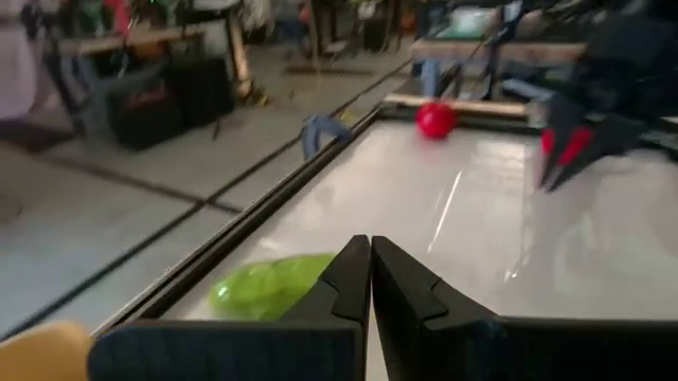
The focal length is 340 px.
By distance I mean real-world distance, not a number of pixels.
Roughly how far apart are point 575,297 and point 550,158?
0.401 ft

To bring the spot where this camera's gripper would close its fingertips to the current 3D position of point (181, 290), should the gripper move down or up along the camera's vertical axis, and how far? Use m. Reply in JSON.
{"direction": "down", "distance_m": 0.071}

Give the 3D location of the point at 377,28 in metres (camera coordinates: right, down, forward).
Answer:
(0.535, -2.425, 5.009)

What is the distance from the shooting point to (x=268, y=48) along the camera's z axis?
17.096ft

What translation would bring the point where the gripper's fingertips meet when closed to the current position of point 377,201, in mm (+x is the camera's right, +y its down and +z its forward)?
(36, -9, 327)

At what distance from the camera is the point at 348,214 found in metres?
0.414

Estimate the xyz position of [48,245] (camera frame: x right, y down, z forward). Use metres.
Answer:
(-1.568, 0.277, 1.816)

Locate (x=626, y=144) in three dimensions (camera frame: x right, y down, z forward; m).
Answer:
(0.234, -0.040, 0.278)

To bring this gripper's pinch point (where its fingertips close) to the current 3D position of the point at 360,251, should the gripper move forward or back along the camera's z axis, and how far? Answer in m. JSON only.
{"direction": "back", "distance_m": 0.019}

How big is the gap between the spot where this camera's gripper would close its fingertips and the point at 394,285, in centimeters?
3.6

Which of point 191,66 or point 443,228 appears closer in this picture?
point 443,228

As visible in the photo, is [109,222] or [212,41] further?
[212,41]

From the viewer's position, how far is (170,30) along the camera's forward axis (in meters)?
3.235

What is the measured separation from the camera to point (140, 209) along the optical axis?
207.8 cm

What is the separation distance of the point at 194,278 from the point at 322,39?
5345 millimetres

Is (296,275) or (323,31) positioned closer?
(296,275)

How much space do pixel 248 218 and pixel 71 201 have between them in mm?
2447

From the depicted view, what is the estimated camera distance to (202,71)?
3.098 m

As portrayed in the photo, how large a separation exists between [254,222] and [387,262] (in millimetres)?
332

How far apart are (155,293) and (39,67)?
11.592 feet

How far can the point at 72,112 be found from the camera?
2.883 m

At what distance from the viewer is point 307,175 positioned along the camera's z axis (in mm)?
492

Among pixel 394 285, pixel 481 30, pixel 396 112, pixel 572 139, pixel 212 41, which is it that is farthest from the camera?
pixel 212 41

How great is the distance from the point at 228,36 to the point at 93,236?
9.091ft

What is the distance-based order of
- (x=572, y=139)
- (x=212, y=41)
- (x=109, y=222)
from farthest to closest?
(x=212, y=41) > (x=109, y=222) > (x=572, y=139)

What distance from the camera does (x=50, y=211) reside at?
211.4 cm

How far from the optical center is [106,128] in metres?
2.878
